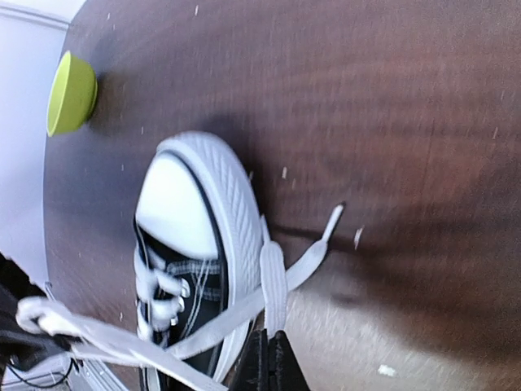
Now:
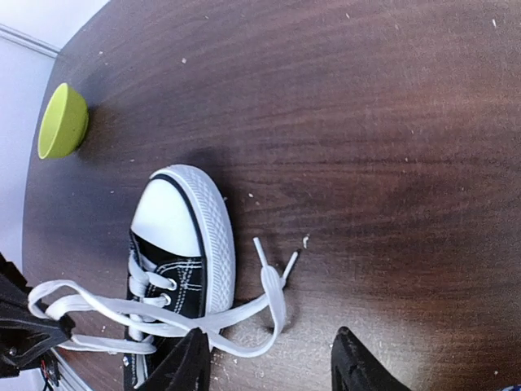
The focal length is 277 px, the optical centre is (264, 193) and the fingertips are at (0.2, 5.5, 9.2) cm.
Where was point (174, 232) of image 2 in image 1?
[185, 225]
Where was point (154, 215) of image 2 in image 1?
[160, 203]
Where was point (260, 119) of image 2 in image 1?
[295, 72]
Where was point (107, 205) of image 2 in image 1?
[118, 182]
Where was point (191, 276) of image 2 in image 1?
[207, 283]
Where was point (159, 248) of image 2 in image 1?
[168, 246]
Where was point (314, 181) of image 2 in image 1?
[372, 154]
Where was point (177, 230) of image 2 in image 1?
[189, 222]
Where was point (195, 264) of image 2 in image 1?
[212, 269]
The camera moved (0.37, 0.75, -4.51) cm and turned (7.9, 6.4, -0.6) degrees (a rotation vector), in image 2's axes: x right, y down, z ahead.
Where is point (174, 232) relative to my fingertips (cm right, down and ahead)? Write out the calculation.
Match in image 1: (185, 225)
Lens distortion: small
Without the rotation = (185, 225) rotated by (-7.9, -6.4, 0.6) degrees = (147, 266)
Shift in y = 266 - 232 = 34 px
Pixels from centre = 266 - 193 = 73 px
Depth = (focal length * move down - pixels from centre * move ahead) / shift = (277 * 0.75 - 73 * (-4.51)) / 34 = (207.75 - (-329.23)) / 34 = 536.98 / 34 = 15.8 cm
Right of the camera: about -5.4 cm
Down from the camera: about 2.3 cm
From the fingertips = (right, down, depth) - fingertips = (-5.4, 2.3, 15.8) - (0.2, 5.5, 9.2) = (-5.6, -3.2, 6.6) cm
Between the fingers? no
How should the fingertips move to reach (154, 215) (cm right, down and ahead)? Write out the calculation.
Match in image 1: (160, 203)
Lens distortion: small
Without the rotation = (160, 203) rotated by (-7.9, -6.4, 0.6) degrees = (121, 242)
Shift in x = 121 - 154 = -33 px
Pixels from centre = 121 - 264 = -143 px
Depth = (focal length * move right - pixels from centre * move ahead) / shift = (277 * 0.37 - (-143) * (-4.51)) / (-33) = (102.49 - 644.93) / (-33) = -542.44 / (-33) = 16.4 cm
Right of the camera: about -7.0 cm
Down from the camera: about 1.4 cm
From the fingertips = (right, down, depth) - fingertips = (-7.0, 1.4, 16.4) - (0.2, 5.5, 9.2) = (-7.2, -4.1, 7.2) cm
Between the fingers? no
